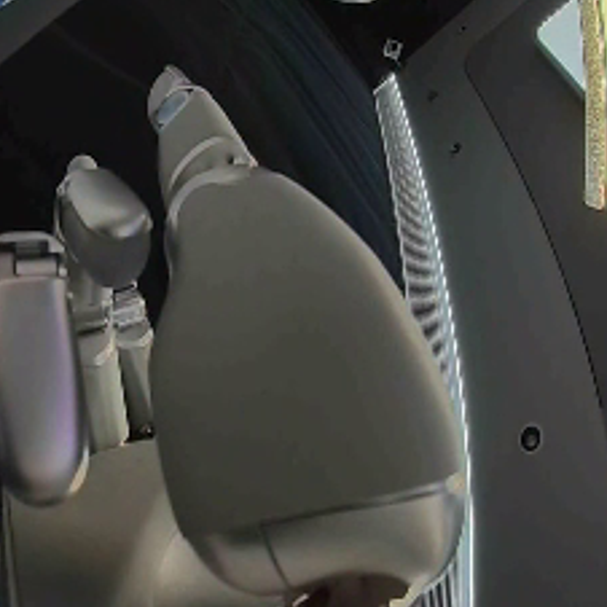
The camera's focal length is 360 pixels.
Taking point [302, 92] as the reference, point [412, 47] is farther away by 1.06 m.
From the lens, point [339, 76] is about 2.27 m away.
Between point [388, 149] and point [457, 291], the more distant from the lens is point [388, 149].
Measured point to point, point [302, 92] and point [468, 353] are 1.21 m apart.
The distance between the lens and point [468, 353] is 1.57 m.
The distance between the lens and point [487, 401] is 1.44 m.
Point [339, 76] and point [457, 291] sit about 1.36 m from each other.
